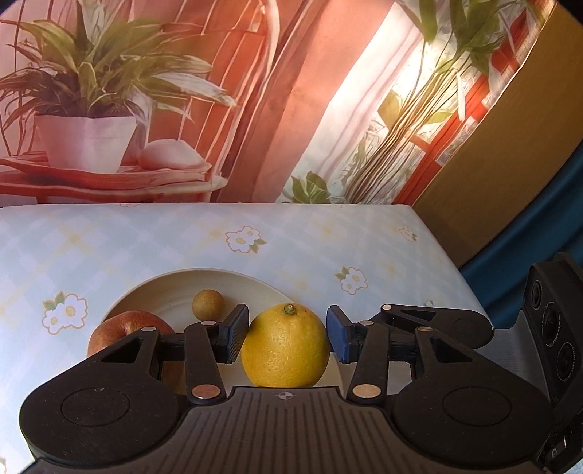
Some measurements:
What's the depth to the big yellow citrus fruit at <286, 348>, in centimetres? Roughly is fine.
=> The camera depth at the big yellow citrus fruit at <286, 348> is 13 centimetres.
I'd like the distance from the camera to the pale flowered cloth at <146, 237>. Measure in centimetres. Roughly is fine.
=> The estimated depth of the pale flowered cloth at <146, 237> from the camera is 25 centimetres.
The cream plate at <253, 283> or the red apple at <120, 328>: which one is nearer the camera?
=> Of the red apple at <120, 328> and the cream plate at <253, 283>, the one nearer the lens is the red apple.
Check: the small brown round fruit at <208, 305> nearer than 43 centimetres to camera?
=> Yes.
Kindly provide the distance between the red apple at <120, 328> and the big yellow citrus fruit at <286, 348>. Measure in centimetres. Roughly is fine.
=> The estimated distance from the big yellow citrus fruit at <286, 348> to the red apple at <120, 328> is 10 centimetres.
Need depth of the spot at pixel <207, 466> from the camera. Measure in centimetres. Roughly is fine.
=> Seen from the camera, the spot at pixel <207, 466> lies at a depth of 4 centimetres.
